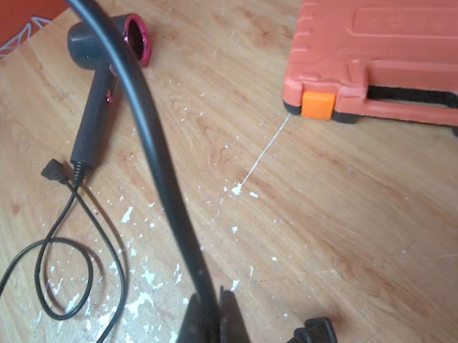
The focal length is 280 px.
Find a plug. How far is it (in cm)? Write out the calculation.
Position in the image: (316, 335)
Edges: (287, 342), (333, 329)
Size in the image = √((333 - 287)² + (342 - 329)²) = 48 px
True size ≈ 4.1 cm
Distance from the camera = focal length × true size / size in the image = 280 × 4.1 / 48 = 23.9 cm
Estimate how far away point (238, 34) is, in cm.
45.5
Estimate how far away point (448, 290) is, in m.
0.243
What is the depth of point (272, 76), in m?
0.399
